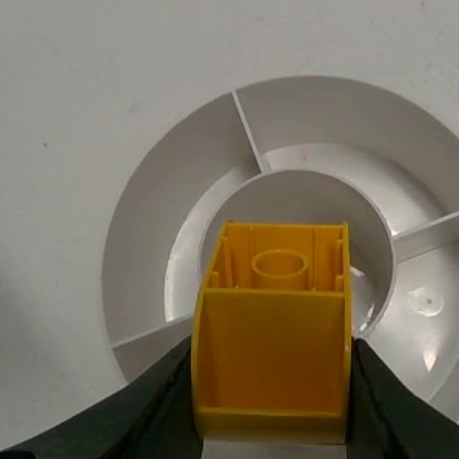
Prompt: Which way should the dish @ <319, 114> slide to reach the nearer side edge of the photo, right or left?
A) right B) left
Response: A) right

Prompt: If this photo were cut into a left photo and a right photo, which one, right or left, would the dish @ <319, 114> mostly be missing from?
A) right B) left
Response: B) left

